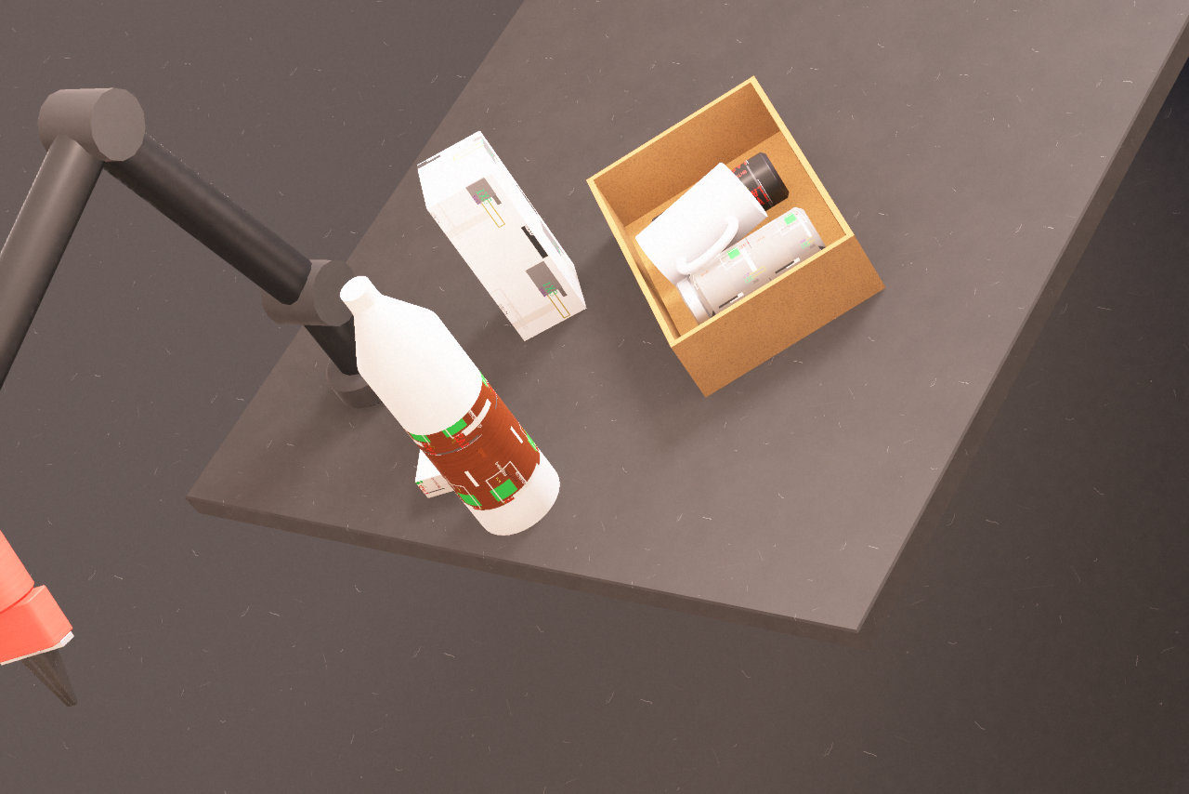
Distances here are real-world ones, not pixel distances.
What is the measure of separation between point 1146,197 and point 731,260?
1.231 m

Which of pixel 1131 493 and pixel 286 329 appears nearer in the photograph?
pixel 1131 493

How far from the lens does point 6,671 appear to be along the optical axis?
4.229 m

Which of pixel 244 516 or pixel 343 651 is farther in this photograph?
pixel 343 651

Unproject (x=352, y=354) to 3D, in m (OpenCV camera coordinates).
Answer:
(-0.248, -0.043, 2.877)

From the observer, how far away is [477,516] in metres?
2.675

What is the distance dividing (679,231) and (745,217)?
0.213ft

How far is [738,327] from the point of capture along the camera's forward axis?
2.633m

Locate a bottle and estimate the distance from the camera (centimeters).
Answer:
(450,410), 256.4 centimeters

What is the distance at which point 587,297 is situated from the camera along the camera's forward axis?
285.6 centimetres

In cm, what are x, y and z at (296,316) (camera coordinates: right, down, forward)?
(-30.0, -8.1, 282.8)

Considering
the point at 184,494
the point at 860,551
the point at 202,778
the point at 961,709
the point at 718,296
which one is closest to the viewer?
the point at 860,551

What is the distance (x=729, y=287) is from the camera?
2.659 meters

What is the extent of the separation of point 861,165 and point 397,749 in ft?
4.205

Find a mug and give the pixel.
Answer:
(701, 225)

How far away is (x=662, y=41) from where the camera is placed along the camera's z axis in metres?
3.083

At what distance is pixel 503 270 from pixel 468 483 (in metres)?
0.267

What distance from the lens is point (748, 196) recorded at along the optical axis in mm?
2703

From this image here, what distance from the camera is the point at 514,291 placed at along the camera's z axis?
2.813 m
